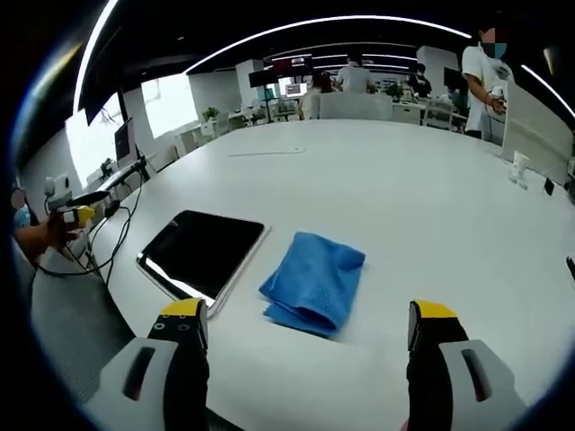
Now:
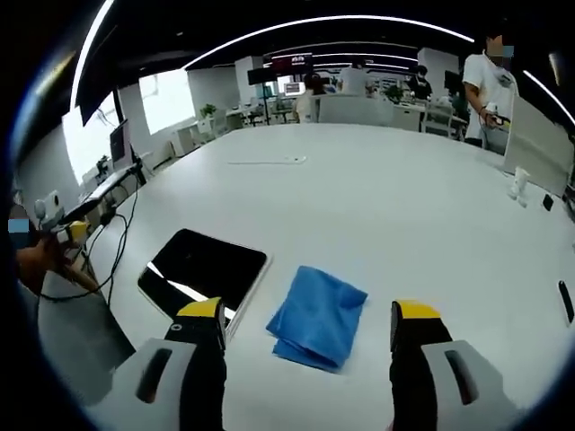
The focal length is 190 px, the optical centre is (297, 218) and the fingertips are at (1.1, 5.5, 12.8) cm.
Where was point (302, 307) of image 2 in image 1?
[298, 271]
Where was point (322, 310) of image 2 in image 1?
[320, 272]
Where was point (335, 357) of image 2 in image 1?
[333, 318]
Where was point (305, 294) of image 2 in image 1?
[301, 259]
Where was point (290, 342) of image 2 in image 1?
[284, 305]
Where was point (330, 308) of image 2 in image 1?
[328, 270]
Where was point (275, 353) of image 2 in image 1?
[268, 316]
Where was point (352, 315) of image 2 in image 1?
[351, 277]
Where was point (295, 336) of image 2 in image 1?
[289, 298]
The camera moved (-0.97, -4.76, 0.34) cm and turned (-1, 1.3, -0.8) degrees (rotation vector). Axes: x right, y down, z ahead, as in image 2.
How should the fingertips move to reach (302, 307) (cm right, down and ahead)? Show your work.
In image 1: (298, 271)
Lens distortion: too large to triangulate
Depth ~ 18.9 cm
Right of the camera ~ 0.5 cm
Down from the camera ~ 9.6 cm
From the fingertips = (right, down, depth) - fingertips = (0.5, 9.6, 18.9) - (1.1, 5.5, 12.8) = (-0.6, 4.1, 6.1) cm
Would the fingertips close on that exact spot? no
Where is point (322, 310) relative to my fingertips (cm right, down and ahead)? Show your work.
In image 1: (320, 272)
Lens distortion: too large to triangulate
Depth ~ 18.0 cm
Right of the camera ~ 2.6 cm
Down from the camera ~ 9.5 cm
From the fingertips = (right, down, depth) - fingertips = (2.6, 9.5, 18.0) - (1.1, 5.5, 12.8) = (1.5, 4.0, 5.2) cm
Would the fingertips close on that exact spot? no
